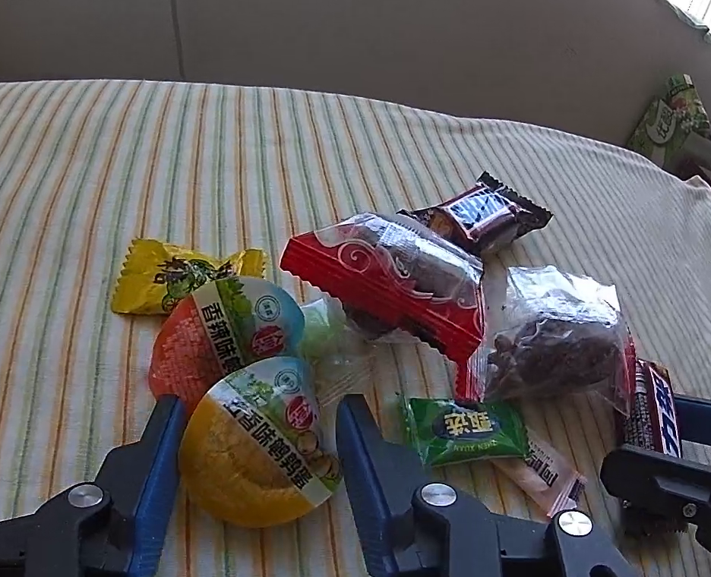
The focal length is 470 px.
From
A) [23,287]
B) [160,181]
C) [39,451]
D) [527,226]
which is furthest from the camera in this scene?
[527,226]

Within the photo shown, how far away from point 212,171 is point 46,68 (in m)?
0.492

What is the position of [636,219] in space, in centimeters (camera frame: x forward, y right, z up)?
(28.3, 20.1, 4.7)

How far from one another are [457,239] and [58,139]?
17.8 cm

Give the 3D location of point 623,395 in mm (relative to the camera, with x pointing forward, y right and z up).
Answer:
(157, 106, -40)

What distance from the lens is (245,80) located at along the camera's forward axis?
55.7cm

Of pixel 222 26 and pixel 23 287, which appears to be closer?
pixel 23 287

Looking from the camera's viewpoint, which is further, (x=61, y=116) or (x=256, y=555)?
(x=61, y=116)

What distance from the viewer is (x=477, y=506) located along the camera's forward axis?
7.9 centimetres

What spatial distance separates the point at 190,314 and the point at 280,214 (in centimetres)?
7.3

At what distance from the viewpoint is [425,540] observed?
0.244ft

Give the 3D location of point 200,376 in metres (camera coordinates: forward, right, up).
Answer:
(0.114, -0.040, -0.023)

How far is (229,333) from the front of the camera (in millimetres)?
118

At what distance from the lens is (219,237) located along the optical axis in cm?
16.3

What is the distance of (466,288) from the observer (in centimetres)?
12.0

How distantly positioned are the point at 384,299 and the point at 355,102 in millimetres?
177

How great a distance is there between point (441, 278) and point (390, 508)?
62 millimetres

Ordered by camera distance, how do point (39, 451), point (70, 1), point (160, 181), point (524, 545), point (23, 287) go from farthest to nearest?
point (70, 1) → point (160, 181) → point (23, 287) → point (39, 451) → point (524, 545)

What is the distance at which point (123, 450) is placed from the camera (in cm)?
8.4

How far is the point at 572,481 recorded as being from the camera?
0.140m

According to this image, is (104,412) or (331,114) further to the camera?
(331,114)

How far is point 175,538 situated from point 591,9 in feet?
2.729

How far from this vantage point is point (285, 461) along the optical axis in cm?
10.6
